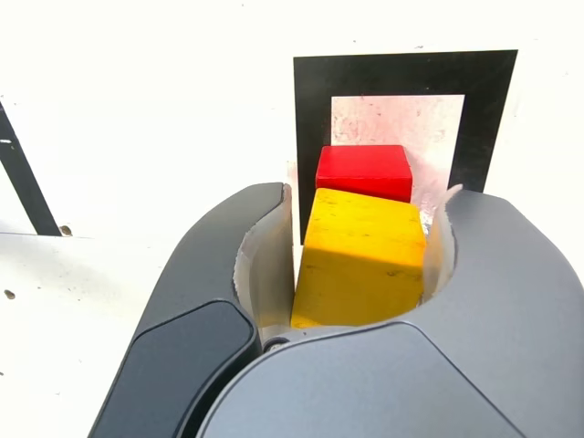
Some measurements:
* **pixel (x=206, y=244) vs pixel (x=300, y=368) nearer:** pixel (x=300, y=368)
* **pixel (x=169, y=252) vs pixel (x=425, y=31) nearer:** pixel (x=425, y=31)
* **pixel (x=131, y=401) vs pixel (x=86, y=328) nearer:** pixel (x=131, y=401)
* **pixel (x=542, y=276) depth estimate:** 2.7 inches
